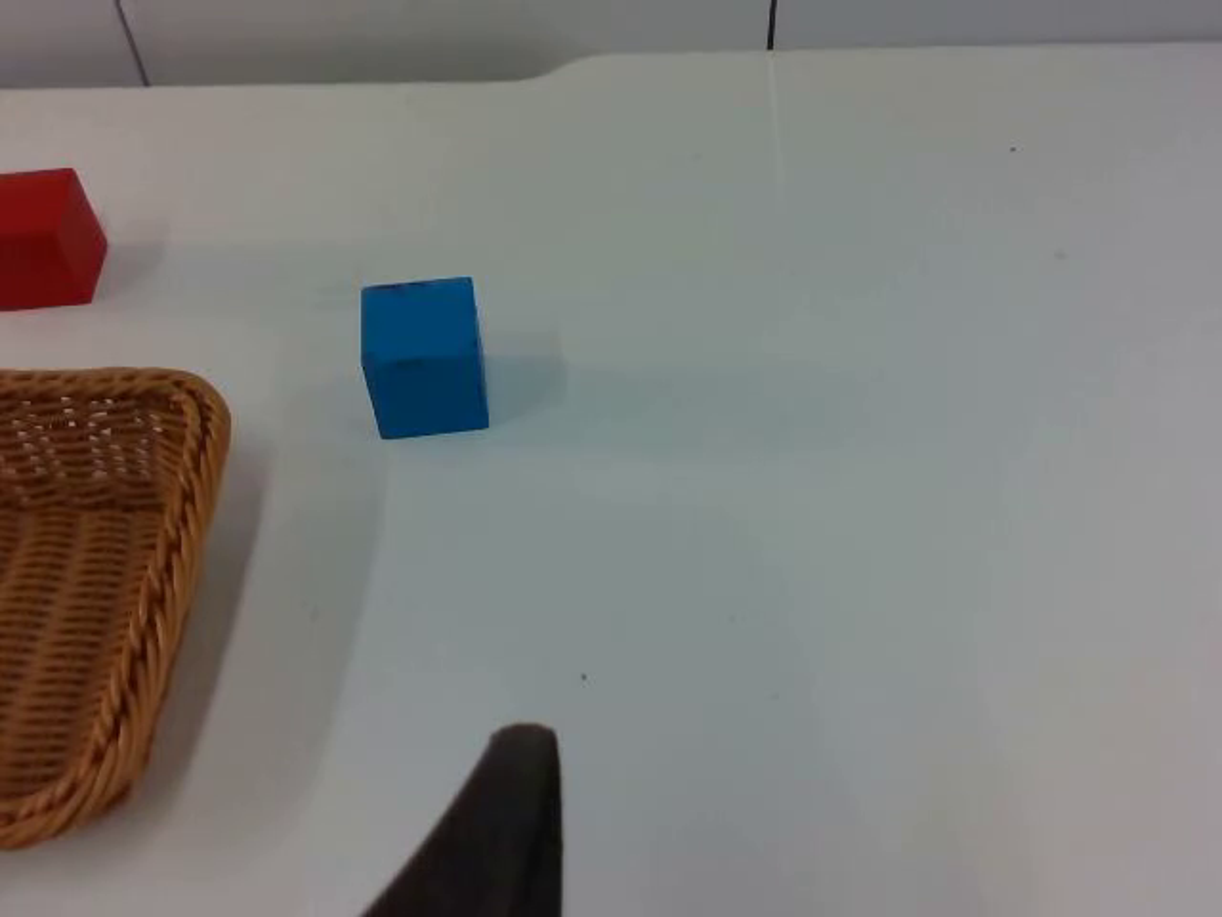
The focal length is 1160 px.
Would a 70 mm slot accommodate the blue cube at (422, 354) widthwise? Yes.
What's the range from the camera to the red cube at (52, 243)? 564 mm.
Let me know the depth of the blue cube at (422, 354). 490 mm.
